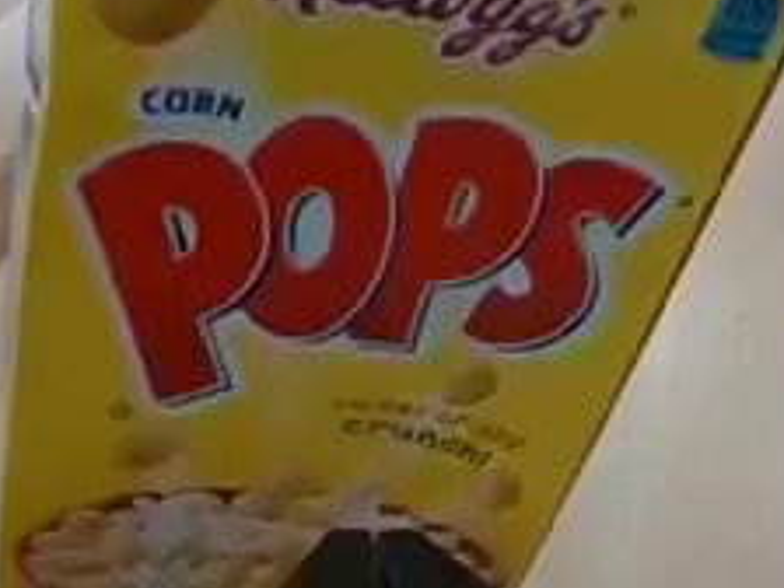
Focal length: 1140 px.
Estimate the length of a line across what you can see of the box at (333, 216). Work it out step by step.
True size ≈ 6.6 cm
Opposite edges: (21, 190), (687, 247)
Size in the image = √((687 − 21)² + (247 − 190)²) = 668 px
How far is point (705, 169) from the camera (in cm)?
10.8
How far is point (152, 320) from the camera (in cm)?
11.8
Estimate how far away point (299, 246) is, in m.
0.113
